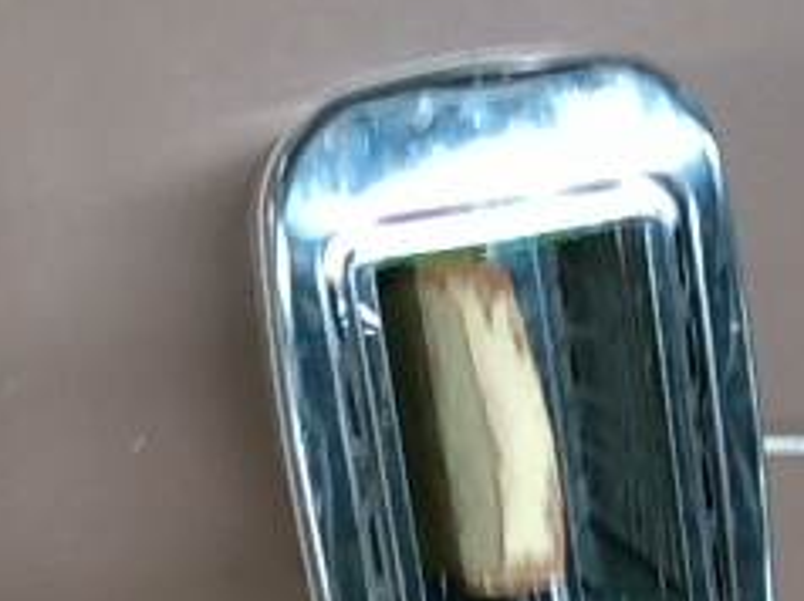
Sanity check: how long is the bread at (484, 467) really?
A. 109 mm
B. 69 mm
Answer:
A
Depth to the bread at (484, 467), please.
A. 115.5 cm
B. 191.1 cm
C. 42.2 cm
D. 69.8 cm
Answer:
C
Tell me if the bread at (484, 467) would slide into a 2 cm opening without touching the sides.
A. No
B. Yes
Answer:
A
